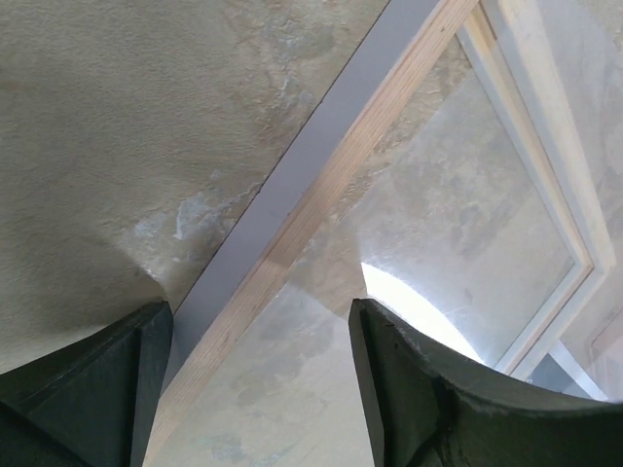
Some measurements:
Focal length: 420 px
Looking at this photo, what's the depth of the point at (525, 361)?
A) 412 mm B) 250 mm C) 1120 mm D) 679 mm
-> A
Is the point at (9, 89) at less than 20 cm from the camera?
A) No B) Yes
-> B
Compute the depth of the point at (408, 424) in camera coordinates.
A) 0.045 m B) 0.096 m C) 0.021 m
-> B
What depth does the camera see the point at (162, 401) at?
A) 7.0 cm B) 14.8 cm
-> B
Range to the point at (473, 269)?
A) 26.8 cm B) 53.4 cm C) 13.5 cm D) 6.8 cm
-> A
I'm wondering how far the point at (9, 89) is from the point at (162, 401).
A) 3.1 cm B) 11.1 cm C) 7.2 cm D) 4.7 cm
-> B
